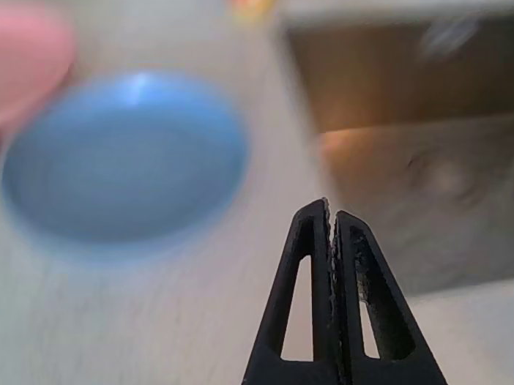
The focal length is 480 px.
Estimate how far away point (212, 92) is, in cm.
49.0
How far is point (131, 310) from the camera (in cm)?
35.3
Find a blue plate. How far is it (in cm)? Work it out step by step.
Location: (124, 165)
Edge pixels: (2, 192), (244, 137)
Size in the image = √((244 - 2)² + (192 - 137)²) = 248 px
Physical size ≈ 20.3 cm
Distance = focal length × physical size / size in the image = 480 × 20.3 / 248 = 39.3 cm
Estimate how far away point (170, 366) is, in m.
0.33
